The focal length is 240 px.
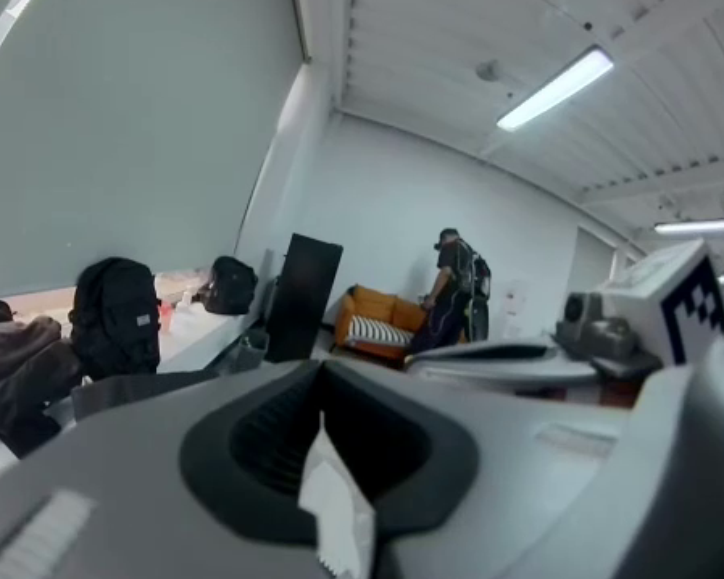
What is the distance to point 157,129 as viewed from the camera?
523 millimetres

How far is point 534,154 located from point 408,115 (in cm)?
172.0

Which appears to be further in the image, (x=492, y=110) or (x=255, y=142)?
(x=492, y=110)

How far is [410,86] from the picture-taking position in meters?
2.03

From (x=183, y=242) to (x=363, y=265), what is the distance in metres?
2.10

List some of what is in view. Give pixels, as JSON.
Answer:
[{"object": "cloth", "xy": [339, 513]}]

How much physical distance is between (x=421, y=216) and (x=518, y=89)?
171.5cm

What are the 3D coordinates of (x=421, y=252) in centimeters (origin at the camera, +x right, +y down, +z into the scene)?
(73.2, -43.7, 295.6)

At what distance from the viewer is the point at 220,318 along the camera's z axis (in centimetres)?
138.2

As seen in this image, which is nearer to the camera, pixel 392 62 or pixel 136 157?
pixel 136 157

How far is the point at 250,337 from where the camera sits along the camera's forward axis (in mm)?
1607

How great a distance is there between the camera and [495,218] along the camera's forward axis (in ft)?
10.01

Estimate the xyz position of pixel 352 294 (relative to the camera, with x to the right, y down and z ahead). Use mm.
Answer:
(-108, 58, 2817)

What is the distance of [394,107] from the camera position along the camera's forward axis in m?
2.48

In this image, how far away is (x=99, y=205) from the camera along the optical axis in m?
0.44

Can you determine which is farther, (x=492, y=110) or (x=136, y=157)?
(x=492, y=110)

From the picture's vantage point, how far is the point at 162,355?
2.625 feet

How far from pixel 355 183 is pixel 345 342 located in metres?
1.80
